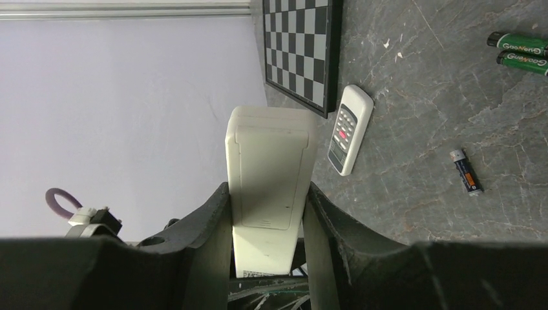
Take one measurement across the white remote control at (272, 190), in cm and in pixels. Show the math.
Physical size ≈ 3.4 cm
Edge pixels: (229, 192), (308, 189)
Size in the image = √((308 − 229)² + (192 − 189)²) = 79 px
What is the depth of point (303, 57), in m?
0.475
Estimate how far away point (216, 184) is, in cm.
81.9
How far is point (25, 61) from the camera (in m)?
0.703
